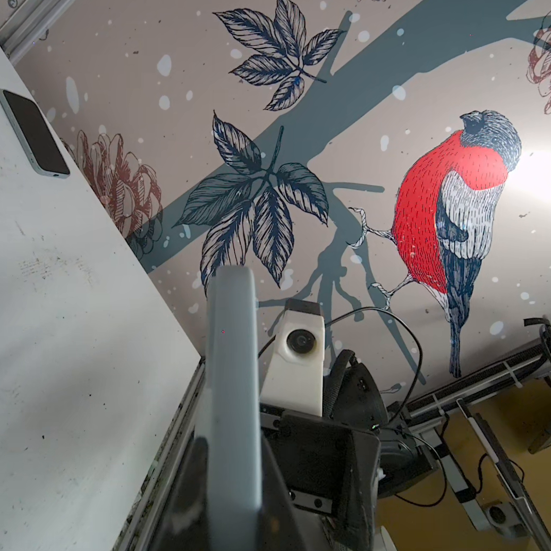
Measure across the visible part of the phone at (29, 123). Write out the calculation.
Physical span ≈ 15.4 cm
Edge pixels: (14, 93), (55, 176)
Apparent span = sqrt((55 - 14)^2 + (176 - 93)^2) = 93 px
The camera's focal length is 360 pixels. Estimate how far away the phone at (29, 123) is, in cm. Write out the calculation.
Depth = focal length * physical span / apparent span = 360 * 15.4 / 93 = 59.6 cm
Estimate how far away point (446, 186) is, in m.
0.61
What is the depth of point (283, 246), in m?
0.69
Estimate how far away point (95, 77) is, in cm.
70.4
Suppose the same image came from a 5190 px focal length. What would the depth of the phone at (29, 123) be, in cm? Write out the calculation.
Depth = focal length * physical span / apparent span = 5190 * 15.4 / 93 = 859.4 cm
